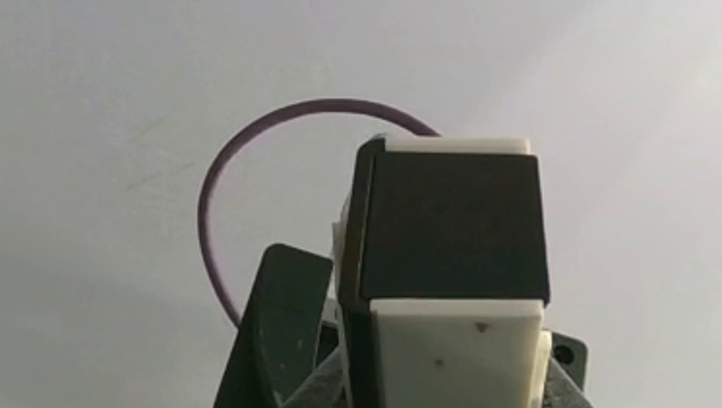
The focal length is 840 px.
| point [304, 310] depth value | 10.3 inches |
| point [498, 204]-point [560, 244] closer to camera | Point [498, 204] |
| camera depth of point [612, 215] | 33.2 inches |
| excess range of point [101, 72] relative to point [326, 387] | 25.5 inches |
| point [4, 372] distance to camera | 32.2 inches |
